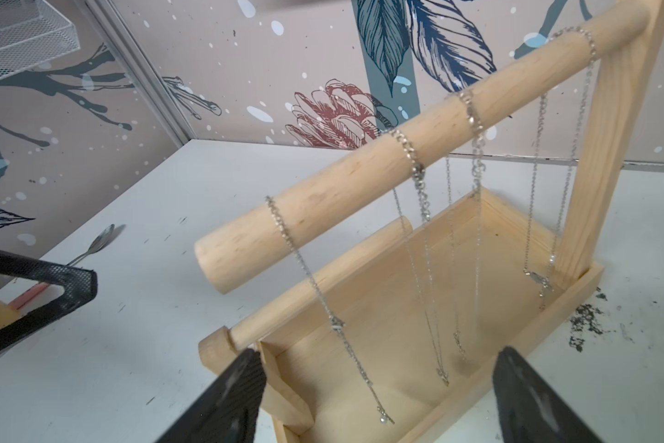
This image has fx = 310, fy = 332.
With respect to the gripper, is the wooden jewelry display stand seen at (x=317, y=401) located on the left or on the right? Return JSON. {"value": "left"}
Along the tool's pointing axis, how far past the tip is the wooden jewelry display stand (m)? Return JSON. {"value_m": 0.108}
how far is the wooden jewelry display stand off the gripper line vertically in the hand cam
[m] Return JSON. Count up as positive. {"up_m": -0.202}
